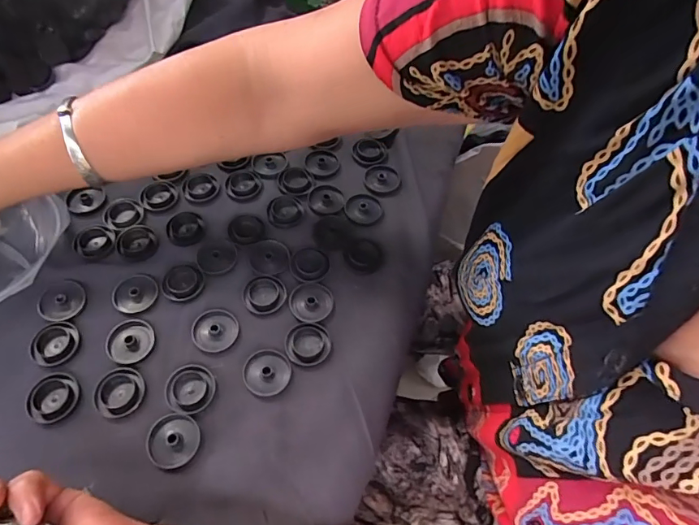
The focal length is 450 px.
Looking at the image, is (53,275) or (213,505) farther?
(53,275)

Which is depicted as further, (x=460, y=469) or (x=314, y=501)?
(x=460, y=469)

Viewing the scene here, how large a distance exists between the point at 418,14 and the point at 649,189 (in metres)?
0.127

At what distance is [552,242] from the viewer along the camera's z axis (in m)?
0.240

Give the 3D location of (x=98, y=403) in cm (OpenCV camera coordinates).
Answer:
(-16.7, 9.4, 29.0)

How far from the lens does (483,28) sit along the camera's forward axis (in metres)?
0.210

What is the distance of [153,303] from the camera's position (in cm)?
33.9

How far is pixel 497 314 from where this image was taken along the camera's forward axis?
0.295 meters

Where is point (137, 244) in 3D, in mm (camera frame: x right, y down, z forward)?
(-178, -15, 369)

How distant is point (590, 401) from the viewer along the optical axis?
219 mm

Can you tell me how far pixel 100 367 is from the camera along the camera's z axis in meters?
0.308

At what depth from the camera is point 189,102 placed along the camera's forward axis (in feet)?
0.884

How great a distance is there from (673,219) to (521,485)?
0.598ft

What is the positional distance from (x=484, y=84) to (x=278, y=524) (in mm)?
272

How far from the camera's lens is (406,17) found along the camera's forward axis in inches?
8.76

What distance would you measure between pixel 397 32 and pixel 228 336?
22.7 centimetres

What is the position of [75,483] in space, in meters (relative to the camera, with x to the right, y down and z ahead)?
(-0.171, 0.137, 0.270)

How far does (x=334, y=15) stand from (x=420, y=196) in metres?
0.191

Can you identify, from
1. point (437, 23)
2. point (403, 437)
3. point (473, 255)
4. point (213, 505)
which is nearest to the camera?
point (437, 23)

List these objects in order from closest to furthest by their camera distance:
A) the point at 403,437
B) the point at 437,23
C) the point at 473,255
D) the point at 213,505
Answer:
the point at 437,23
the point at 213,505
the point at 473,255
the point at 403,437

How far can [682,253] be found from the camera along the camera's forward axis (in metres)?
0.167

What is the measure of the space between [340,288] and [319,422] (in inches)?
4.17

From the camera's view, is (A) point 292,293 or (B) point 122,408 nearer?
(B) point 122,408
